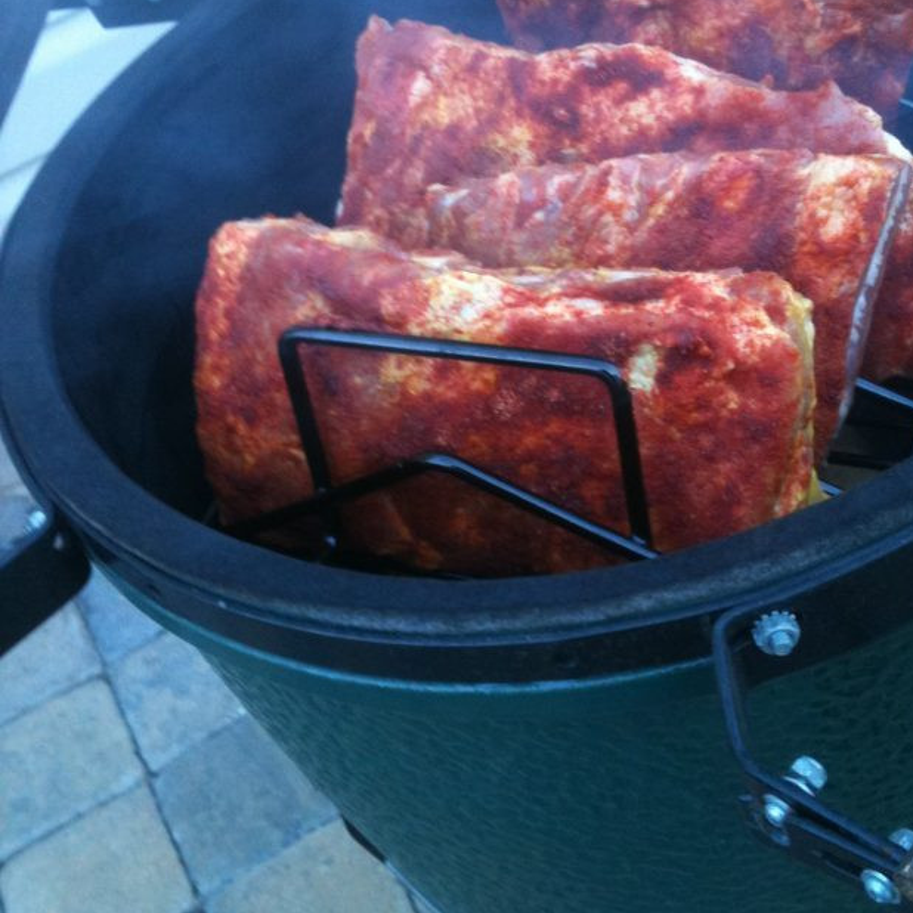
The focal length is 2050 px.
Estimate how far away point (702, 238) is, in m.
0.77
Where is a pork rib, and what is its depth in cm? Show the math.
Position in the image: (486, 411)
Endpoints: (200, 368), (808, 424)
Size in pixels = √((808 − 200)² + (424 − 368)²) = 611 px
Actual size ≈ 21.8 cm
Depth = focal length × actual size ÷ size in pixels = 2050 × 21.8 ÷ 611 = 73.1 cm
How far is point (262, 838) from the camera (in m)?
1.13
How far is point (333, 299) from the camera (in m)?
0.76
